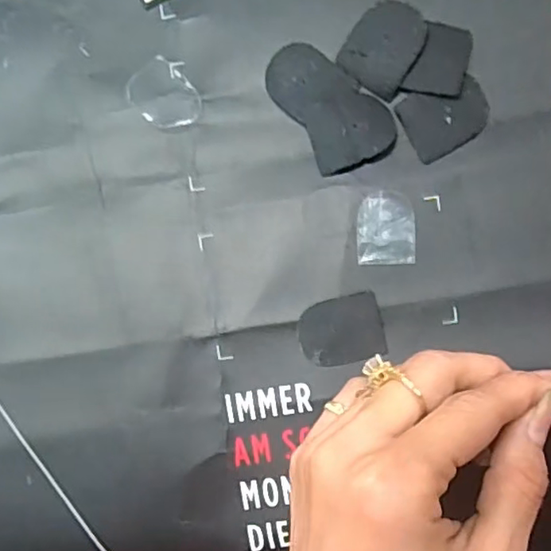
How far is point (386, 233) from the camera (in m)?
0.242
